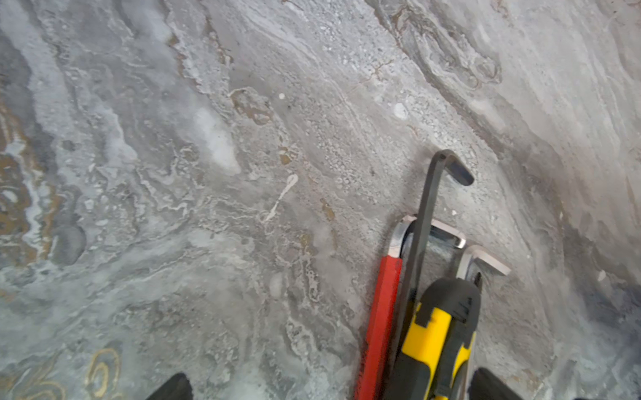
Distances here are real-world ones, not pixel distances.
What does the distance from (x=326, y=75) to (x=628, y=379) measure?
321mm

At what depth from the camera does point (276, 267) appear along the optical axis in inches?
5.48

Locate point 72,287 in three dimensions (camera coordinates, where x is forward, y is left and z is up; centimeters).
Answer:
(11.2, 9.6, -3.2)

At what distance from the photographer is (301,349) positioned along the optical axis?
135mm

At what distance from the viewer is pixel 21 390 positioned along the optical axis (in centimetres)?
10.0

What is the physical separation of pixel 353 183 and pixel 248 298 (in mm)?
81

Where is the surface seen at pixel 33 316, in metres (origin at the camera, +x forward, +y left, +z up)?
(0.106, 0.106, -0.041)

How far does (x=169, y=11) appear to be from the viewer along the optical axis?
0.151 metres

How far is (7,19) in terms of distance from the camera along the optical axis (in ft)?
0.417

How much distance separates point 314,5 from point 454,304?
17.9 centimetres

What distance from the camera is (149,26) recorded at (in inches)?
5.74

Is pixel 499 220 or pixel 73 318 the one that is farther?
pixel 499 220

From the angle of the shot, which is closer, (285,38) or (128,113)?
(128,113)

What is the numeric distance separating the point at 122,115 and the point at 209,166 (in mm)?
41

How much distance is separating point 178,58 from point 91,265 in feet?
0.317

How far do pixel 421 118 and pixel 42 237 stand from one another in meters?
0.202

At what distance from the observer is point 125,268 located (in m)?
0.119

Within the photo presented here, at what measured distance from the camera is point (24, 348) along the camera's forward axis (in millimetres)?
103

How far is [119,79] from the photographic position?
0.446ft

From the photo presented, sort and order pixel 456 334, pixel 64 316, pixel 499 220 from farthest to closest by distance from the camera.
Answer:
pixel 499 220 → pixel 456 334 → pixel 64 316

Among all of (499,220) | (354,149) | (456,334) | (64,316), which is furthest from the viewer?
(499,220)

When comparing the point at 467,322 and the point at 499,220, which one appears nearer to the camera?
the point at 467,322

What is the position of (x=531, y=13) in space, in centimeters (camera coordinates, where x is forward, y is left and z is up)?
(26.4, -19.3, 15.7)
